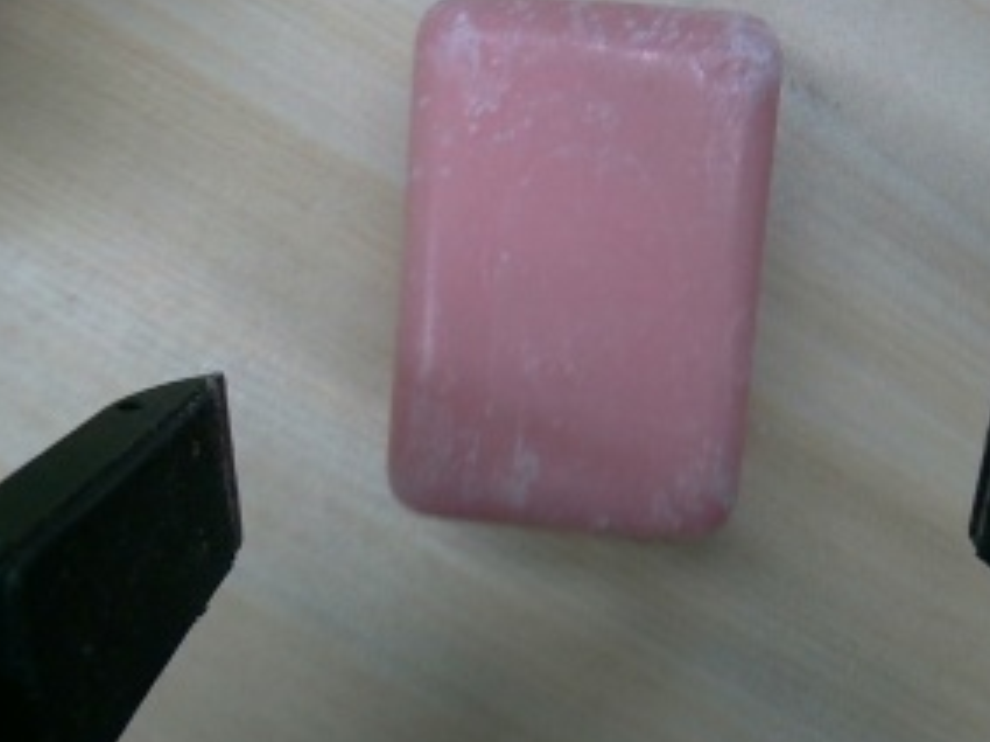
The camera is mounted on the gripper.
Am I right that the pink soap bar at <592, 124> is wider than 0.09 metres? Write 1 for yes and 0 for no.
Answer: 0
